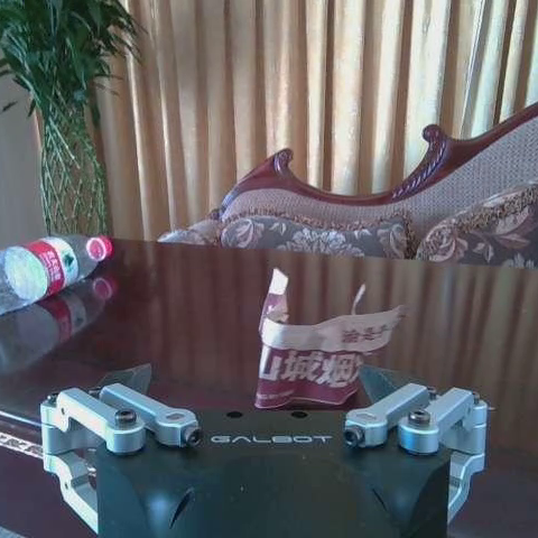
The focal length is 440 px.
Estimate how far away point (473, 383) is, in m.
0.328
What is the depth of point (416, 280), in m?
0.530
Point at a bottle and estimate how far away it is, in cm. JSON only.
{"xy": [5, 280], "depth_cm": 46.2}
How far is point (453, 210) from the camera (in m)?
1.565
